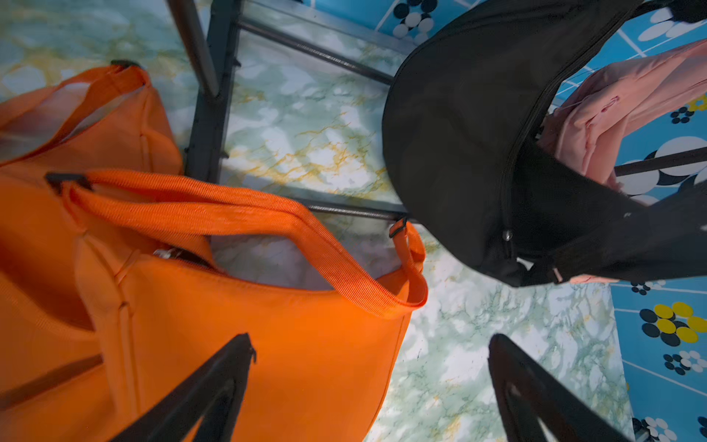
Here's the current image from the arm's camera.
Relative move from jaws to the orange bag at (94, 122)? In millimeters, please.
Answer: left by 241; up by 53; forward by 166
I need the offset from my fingertips to the small black buckle at (79, 178) along my own left/right, up/down and forward/back axes. In millimeters, please.
Answer: left by 193; up by 29; forward by 95
In this wrist-cam shot, is the strap at (197, 207) on the left or the right side of the fingers?
Answer: left
If the hand keeps moving straight where it points, how far until the fingertips are level with the strap at (197, 207)? In millimeters, please. Leave out the unit.
Answer: 126
